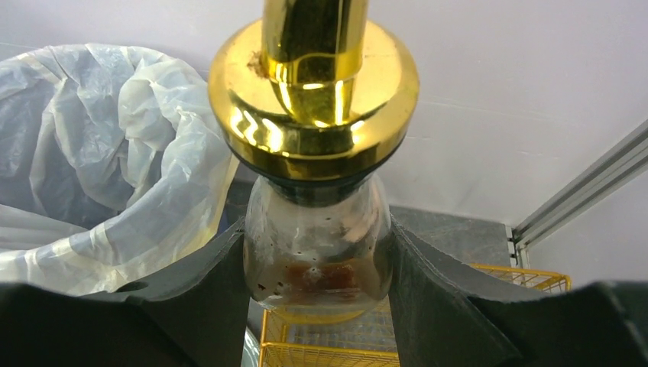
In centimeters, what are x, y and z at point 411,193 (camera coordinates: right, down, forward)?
(14.9, 1.5, 55.3)

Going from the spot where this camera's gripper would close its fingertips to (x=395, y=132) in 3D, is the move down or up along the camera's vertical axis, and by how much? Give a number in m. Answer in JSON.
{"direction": "up", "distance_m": 0.029}

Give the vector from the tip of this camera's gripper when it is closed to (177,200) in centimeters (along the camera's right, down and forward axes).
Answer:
(-12.2, -0.3, 13.2)

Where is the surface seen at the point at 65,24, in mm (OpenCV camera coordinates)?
(-306, -190, 390)

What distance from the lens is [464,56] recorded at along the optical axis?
0.339 metres

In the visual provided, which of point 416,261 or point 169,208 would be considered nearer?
point 416,261

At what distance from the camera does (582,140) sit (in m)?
0.399

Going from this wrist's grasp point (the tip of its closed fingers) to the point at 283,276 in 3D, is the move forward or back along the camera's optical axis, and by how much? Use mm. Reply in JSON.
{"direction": "back", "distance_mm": 40}

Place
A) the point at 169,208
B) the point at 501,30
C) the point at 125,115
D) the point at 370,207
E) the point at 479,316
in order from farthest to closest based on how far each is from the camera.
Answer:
the point at 125,115 > the point at 501,30 > the point at 169,208 > the point at 370,207 > the point at 479,316

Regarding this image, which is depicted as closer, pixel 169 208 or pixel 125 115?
pixel 169 208

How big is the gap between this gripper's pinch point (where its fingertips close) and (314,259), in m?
0.047

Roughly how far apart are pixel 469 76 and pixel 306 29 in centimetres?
35.0

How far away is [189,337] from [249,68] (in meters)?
0.059

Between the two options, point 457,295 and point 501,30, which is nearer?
point 457,295

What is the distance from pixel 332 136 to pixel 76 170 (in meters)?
0.465

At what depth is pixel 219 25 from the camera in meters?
0.358

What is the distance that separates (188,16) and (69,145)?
210 mm

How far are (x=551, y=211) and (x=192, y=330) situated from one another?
57.2cm

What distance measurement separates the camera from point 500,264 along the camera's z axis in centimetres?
53.9

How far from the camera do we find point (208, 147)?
29.7cm

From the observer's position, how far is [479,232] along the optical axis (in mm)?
564

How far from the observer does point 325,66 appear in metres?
0.066

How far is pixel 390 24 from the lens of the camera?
0.326 m

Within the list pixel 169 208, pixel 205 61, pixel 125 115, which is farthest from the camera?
pixel 205 61

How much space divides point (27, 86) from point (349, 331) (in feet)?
1.586

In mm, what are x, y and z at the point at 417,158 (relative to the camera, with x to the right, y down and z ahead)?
(139, -37, 482)

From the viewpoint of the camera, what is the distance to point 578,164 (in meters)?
0.432
